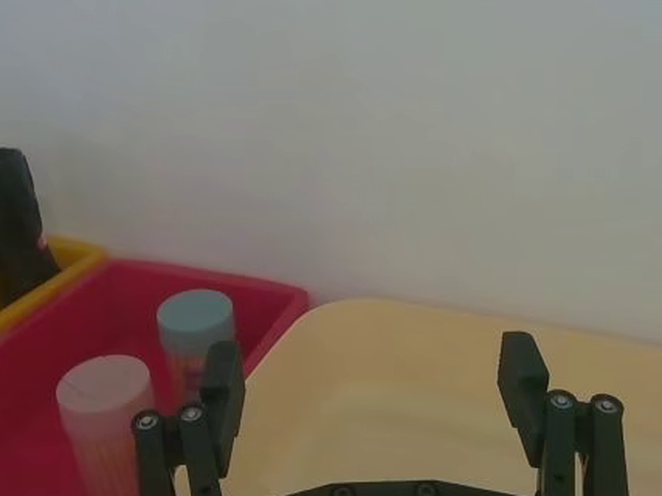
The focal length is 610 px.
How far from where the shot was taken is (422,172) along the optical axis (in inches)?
15.42

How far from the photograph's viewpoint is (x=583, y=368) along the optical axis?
1.258 ft

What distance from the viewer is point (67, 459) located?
1.290ft

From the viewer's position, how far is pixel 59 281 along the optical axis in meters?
0.462

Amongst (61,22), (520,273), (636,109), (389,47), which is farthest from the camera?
(61,22)

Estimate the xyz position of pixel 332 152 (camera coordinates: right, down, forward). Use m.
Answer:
(0.001, -0.065, 0.411)

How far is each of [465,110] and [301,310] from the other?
17.6 centimetres

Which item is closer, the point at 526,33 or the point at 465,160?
the point at 526,33

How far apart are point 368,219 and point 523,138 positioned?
0.390ft

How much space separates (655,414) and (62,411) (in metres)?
0.348

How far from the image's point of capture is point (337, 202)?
1.399 feet

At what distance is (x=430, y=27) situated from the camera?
1.141ft

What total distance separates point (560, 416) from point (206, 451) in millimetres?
83

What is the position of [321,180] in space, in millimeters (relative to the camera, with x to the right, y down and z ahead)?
(-6, -47, 424)

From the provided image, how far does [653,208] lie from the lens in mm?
346

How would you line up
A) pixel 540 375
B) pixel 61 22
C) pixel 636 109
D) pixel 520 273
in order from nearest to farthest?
pixel 540 375 < pixel 636 109 < pixel 520 273 < pixel 61 22

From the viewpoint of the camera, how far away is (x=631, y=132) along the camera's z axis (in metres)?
0.332

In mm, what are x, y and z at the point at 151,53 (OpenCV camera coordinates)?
(-128, -138, 433)

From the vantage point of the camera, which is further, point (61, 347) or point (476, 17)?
point (61, 347)

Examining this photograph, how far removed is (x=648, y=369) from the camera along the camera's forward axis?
36.9cm

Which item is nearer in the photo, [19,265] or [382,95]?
[382,95]

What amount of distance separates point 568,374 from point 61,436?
33.7 centimetres

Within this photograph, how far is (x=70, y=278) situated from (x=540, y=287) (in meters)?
0.342
